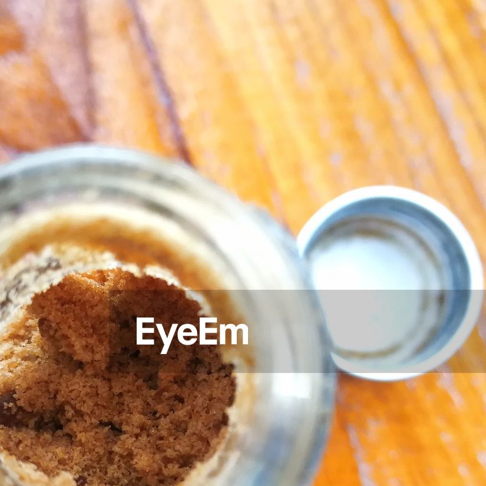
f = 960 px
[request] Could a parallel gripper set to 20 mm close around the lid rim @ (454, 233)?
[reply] no
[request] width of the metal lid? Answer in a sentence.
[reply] Width-wise, the metal lid comes in at 39 mm.
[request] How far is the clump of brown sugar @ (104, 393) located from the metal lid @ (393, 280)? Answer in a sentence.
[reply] The clump of brown sugar @ (104, 393) and the metal lid @ (393, 280) are 72 mm apart.
